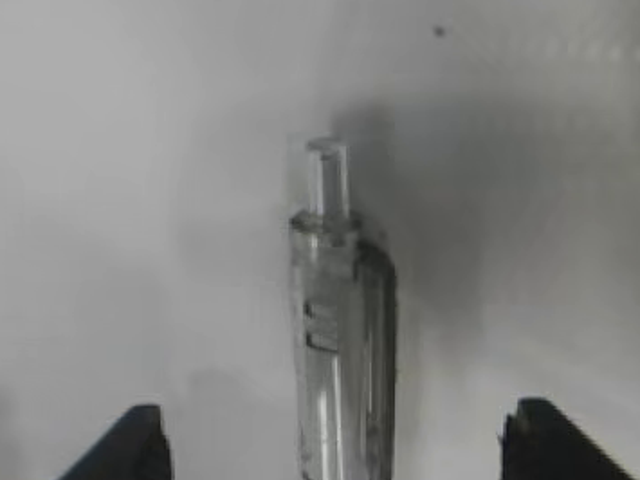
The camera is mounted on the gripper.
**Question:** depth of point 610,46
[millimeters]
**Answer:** 127 mm

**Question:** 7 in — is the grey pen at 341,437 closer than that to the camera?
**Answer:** yep

